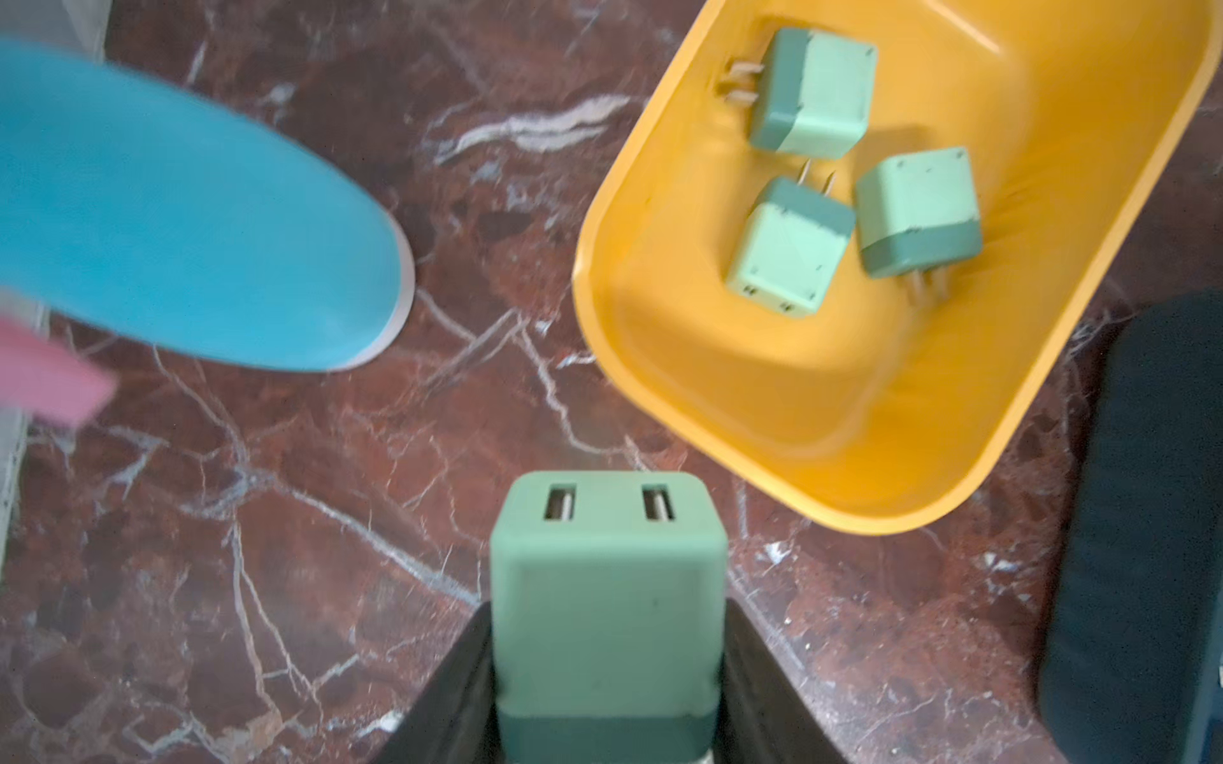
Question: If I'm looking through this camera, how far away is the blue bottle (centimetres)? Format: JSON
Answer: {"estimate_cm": 10.0}

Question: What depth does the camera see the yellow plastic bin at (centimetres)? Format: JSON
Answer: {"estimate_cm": 20.4}

